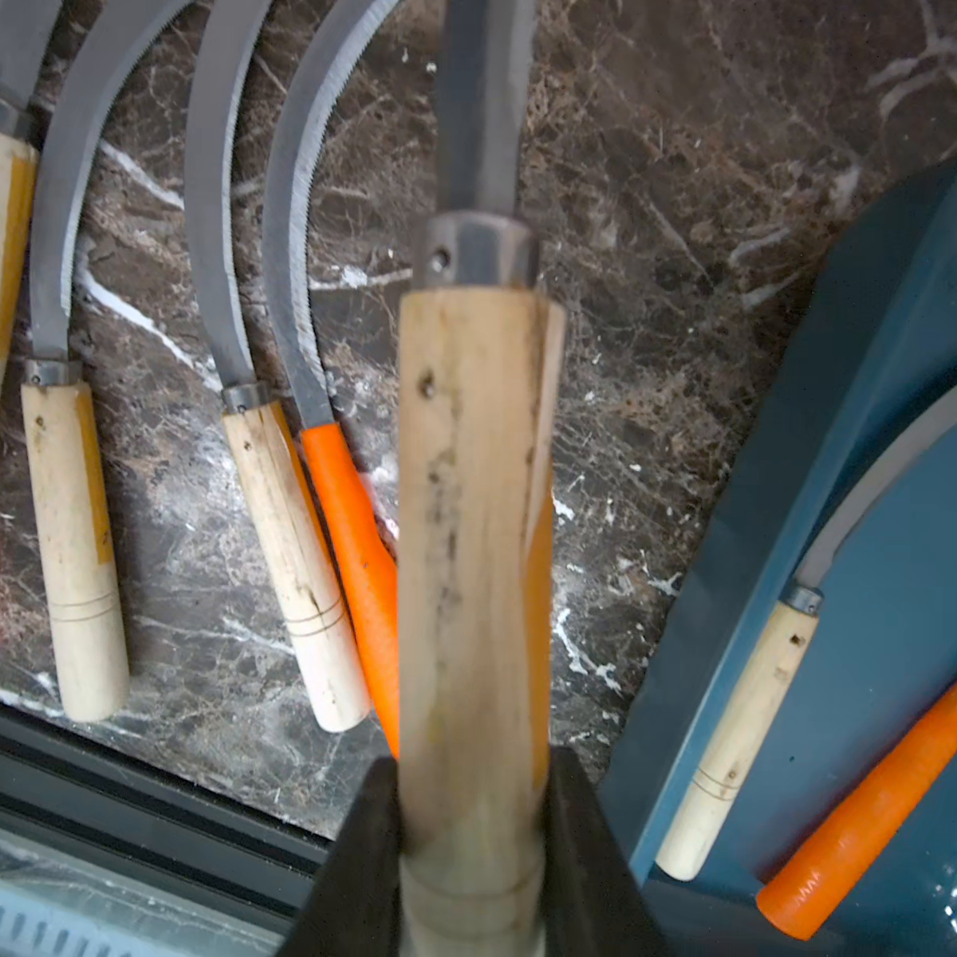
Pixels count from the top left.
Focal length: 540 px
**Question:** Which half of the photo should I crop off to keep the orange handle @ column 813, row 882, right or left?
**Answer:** left

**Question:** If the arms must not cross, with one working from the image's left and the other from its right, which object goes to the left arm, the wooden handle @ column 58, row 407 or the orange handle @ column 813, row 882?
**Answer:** the wooden handle

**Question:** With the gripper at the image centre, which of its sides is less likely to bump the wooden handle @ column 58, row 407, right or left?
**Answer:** right

